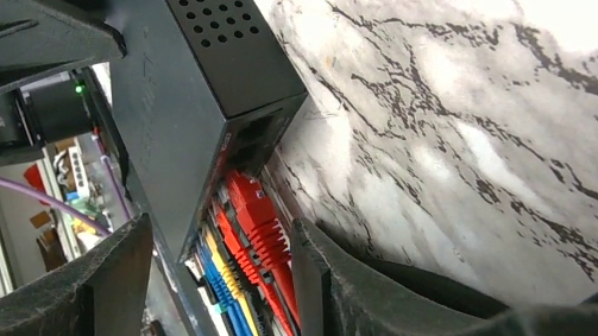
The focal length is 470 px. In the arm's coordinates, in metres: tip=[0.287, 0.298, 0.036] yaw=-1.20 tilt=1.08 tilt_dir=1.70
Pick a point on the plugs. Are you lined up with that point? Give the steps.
Plugs: at (253, 210)
Where the gripper would land if it went straight down: (245, 217)
Offset right in the picture ≈ 0.001 m
Offset up in the picture ≈ 0.004 m
Picture right, in the arm's axes = (cos(yaw), sin(yaw)) = (cos(-1.20), sin(-1.20)) = (0.362, -0.932)
Picture up, in the arm's axes = (-sin(yaw), cos(yaw)) = (0.932, 0.362)
Move = offset right × picture right + offset up × picture up = 0.001 × (0.362, -0.932) + 0.004 × (0.932, 0.362) = (0.004, 0.001) m
Target = tip + move = (0.287, 0.298) + (0.004, 0.001) = (0.291, 0.299) m
Length of the move = √(0.004² + 0.001²) = 0.004 m
Lined up (within 0.02 m)? 0.004 < 0.02, so yes
